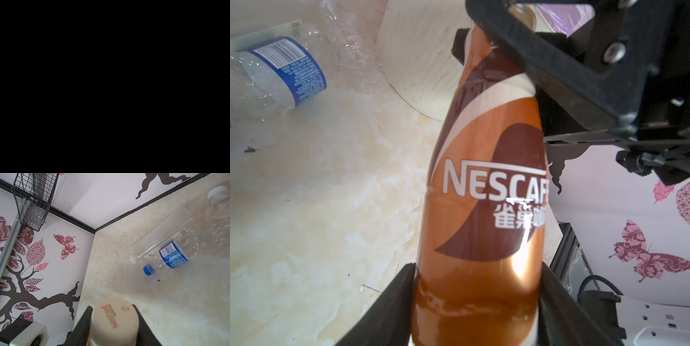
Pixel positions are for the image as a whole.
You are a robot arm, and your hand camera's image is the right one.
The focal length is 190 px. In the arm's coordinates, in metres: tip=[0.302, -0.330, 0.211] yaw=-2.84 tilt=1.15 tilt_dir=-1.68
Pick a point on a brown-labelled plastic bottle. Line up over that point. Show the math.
Brown-labelled plastic bottle: at (485, 195)
Where the gripper would land: (355, 282)
Gap right in the picture ≈ -0.024 m (measured in the arm's xy plane; from this camera angle, the point appears right of the landing spot)
Gap up in the picture ≈ 0.022 m
Picture right, in the arm's axes = (cos(yaw), sin(yaw)) = (cos(-2.84), sin(-2.84)) = (-0.955, -0.297)
Picture up, in the arm's axes = (-sin(yaw), cos(yaw)) = (0.297, -0.955)
Move = gap right * picture right + gap up * picture up = -0.024 * (-0.955, -0.297) + 0.022 * (0.297, -0.955) = (0.029, -0.014) m
New position = tip + move = (0.302, -0.330) + (0.029, -0.014) = (0.331, -0.344) m
Distance to move = sqrt(0.029^2 + (-0.014)^2) = 0.032 m
Already lined up (within 0.02 m)? 0.032 >= 0.02, so no
